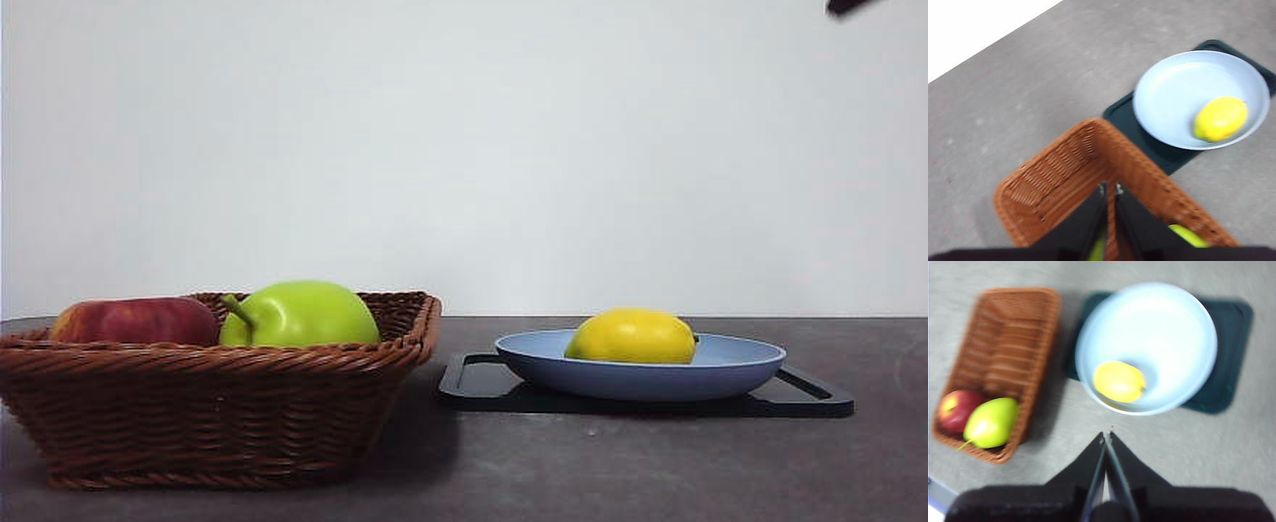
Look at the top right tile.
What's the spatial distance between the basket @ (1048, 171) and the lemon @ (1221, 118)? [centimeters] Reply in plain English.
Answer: In the real scene, the basket @ (1048, 171) and the lemon @ (1221, 118) are separated by 26.2 cm, point to point.
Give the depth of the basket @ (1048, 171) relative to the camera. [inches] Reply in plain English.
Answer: Seen from the camera, the basket @ (1048, 171) lies at a depth of 17.2 in.
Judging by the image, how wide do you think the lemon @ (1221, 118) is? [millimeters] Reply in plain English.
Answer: Edge to edge, the lemon @ (1221, 118) spans 76 mm.
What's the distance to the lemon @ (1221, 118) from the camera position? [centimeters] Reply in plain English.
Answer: Along the camera's viewing axis, the lemon @ (1221, 118) is 40.7 cm out.
